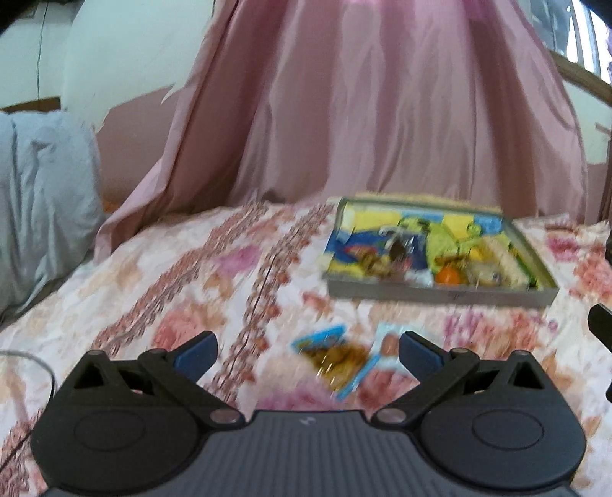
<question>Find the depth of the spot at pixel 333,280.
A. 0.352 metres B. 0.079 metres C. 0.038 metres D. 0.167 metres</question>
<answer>A</answer>
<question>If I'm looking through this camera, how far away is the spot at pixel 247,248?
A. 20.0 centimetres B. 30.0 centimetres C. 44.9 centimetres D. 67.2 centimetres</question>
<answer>C</answer>
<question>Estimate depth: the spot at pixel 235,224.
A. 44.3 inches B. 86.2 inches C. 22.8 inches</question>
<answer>C</answer>
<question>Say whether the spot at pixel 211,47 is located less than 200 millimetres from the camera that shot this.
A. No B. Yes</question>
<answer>A</answer>
